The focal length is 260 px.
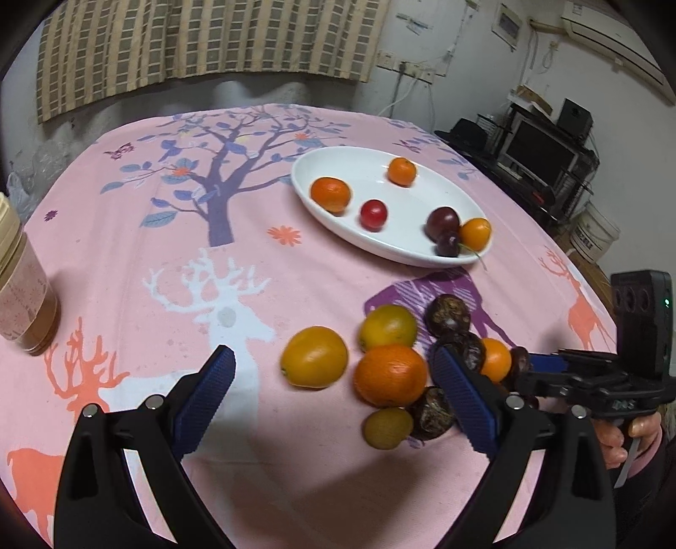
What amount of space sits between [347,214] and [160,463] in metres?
0.270

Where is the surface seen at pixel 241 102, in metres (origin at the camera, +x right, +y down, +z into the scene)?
(-0.375, -0.712, 0.828)

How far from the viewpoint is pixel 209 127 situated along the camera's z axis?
1.332ft

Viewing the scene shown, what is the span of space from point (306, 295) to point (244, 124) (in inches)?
16.70

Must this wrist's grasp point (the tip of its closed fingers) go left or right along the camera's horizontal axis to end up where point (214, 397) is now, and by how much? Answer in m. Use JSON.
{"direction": "left", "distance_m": 0.047}

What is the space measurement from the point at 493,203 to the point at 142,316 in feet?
1.750

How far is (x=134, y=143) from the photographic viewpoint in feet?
1.091

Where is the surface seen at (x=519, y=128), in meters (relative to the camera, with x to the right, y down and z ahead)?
(1.106, -0.896, 1.066)

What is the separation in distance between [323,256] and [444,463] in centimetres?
19.5

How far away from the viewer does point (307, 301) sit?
0.198m

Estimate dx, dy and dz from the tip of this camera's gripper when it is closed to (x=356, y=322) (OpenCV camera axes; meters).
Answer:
(0.017, -0.001, 0.064)

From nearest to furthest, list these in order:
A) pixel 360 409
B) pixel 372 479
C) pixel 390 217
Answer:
1. pixel 372 479
2. pixel 360 409
3. pixel 390 217

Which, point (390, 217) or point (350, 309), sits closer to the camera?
point (350, 309)

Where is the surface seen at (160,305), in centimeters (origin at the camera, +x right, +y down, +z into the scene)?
(-13.2, 2.0, 16.6)

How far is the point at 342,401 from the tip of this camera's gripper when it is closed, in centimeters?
4.8

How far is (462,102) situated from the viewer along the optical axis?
1.096m

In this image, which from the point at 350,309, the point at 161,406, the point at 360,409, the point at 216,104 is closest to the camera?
the point at 161,406

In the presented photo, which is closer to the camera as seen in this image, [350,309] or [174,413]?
[174,413]

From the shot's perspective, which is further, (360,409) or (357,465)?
(360,409)

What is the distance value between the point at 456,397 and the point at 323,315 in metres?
0.122

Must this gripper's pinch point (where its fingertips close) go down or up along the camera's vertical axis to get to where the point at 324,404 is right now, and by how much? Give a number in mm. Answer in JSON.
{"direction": "down", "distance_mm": 44}

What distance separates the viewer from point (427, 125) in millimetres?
1178

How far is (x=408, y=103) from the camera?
41.56 inches

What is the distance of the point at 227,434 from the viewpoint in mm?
121

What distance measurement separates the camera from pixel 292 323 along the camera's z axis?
0.183 m

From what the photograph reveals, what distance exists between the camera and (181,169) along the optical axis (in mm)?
295

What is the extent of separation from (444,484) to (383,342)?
0.109 m
